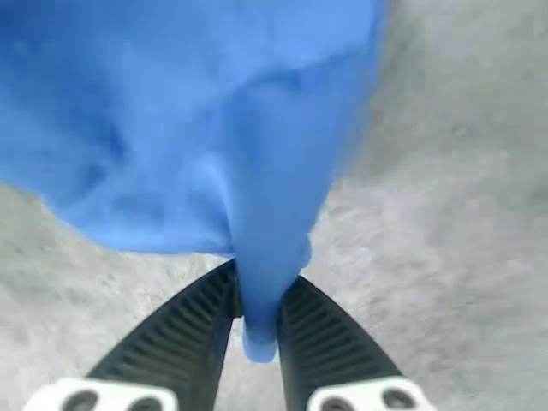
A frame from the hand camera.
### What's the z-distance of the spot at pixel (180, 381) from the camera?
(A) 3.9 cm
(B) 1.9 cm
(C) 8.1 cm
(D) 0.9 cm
C

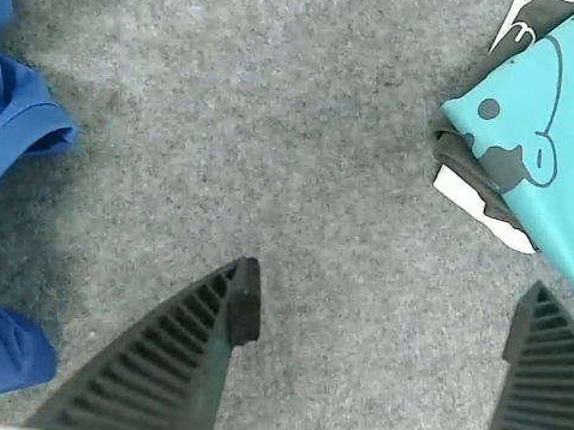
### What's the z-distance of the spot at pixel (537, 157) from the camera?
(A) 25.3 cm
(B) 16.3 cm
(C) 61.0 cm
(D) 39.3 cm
A

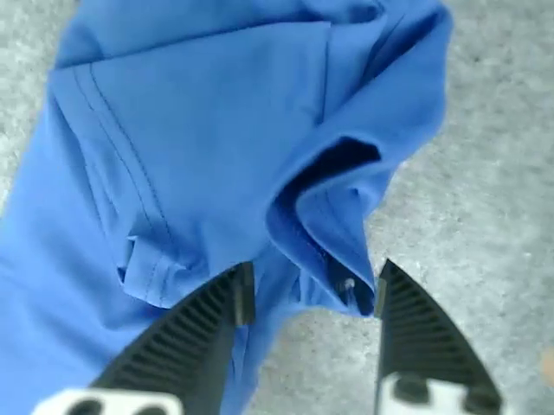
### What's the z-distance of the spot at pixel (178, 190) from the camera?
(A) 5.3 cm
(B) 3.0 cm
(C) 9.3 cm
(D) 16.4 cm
D

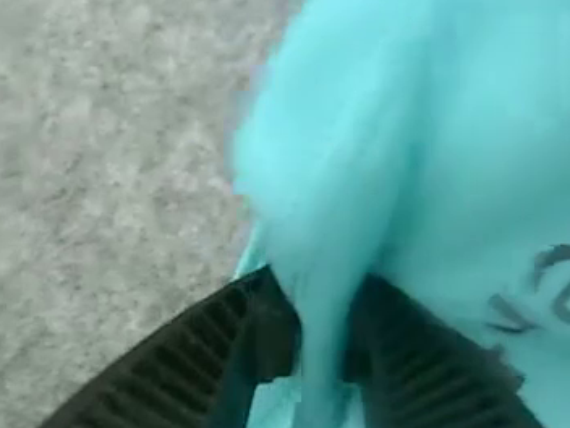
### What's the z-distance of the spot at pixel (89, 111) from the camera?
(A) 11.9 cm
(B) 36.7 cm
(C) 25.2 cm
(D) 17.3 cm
A

